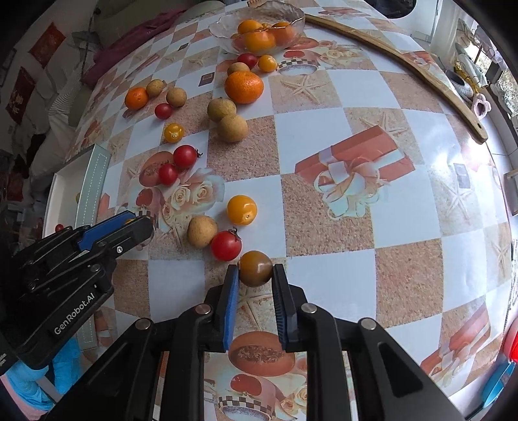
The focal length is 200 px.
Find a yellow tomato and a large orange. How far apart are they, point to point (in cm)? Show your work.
Yellow tomato: at (242, 208), depth ≈ 13.8 cm
Large orange: at (243, 86), depth ≈ 15.1 cm
Offset across the image ≈ 11.3 cm
Depth offset = 15.1 - 13.8 = 1.3 cm
Distance = √(offset across the image² + depth offset²) = √(11.3² + 1.3²) = 11.4 cm
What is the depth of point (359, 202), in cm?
13.3
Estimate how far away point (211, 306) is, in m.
0.077
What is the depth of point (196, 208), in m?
0.167
